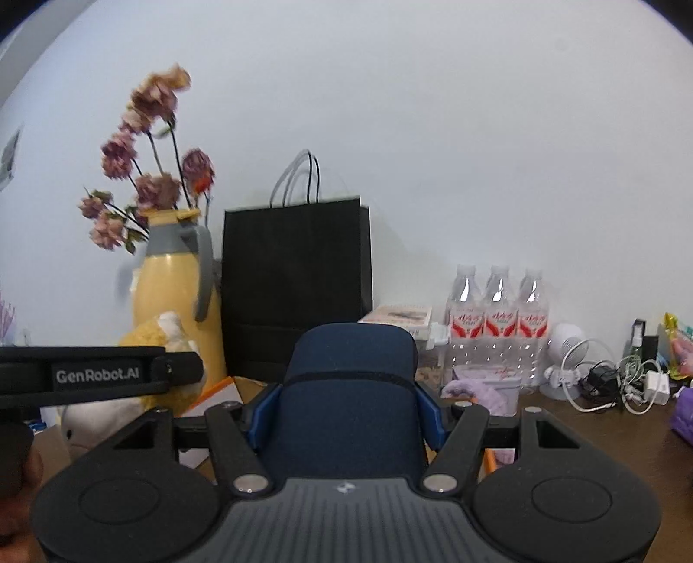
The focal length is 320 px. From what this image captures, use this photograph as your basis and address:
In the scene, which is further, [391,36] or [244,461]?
[391,36]

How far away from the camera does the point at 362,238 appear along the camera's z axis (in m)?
0.47

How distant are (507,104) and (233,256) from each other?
1.951 ft

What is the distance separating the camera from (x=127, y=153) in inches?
15.82

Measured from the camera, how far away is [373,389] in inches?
4.48

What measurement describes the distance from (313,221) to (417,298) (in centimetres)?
23.2

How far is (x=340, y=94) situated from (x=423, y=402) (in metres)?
0.63

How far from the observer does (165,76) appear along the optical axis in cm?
30.4

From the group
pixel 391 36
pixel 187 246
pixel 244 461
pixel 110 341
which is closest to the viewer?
pixel 244 461

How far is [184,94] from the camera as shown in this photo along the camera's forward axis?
0.60m

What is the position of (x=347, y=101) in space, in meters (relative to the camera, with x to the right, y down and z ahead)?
(0.000, -0.415, 0.536)

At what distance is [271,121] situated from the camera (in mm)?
574

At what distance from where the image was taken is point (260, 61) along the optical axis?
549 millimetres

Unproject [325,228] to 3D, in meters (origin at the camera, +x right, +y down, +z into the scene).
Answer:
(-0.033, -0.127, 0.478)

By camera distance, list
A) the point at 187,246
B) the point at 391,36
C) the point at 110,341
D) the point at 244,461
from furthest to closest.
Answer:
the point at 110,341 > the point at 391,36 > the point at 187,246 > the point at 244,461

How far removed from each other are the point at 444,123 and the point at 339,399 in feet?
1.91

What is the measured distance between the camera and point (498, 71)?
17.98 inches

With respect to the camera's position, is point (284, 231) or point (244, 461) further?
point (284, 231)

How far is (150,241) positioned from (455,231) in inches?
19.74

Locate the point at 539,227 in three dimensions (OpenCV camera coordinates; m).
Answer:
(0.353, -0.156, 0.503)

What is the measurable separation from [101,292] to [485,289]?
39.54 inches

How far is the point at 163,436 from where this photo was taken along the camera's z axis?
69 millimetres

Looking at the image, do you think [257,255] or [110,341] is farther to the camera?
[110,341]
